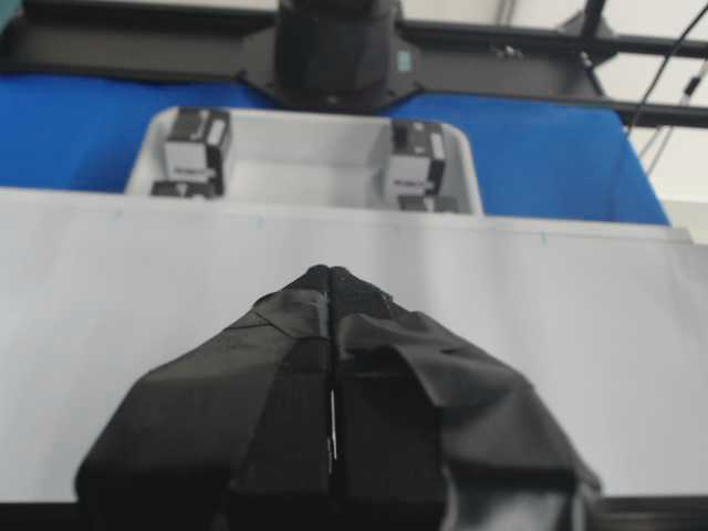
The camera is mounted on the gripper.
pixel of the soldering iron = Soldering iron not found
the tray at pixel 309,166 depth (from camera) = 0.631 m
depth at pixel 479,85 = 0.728 m
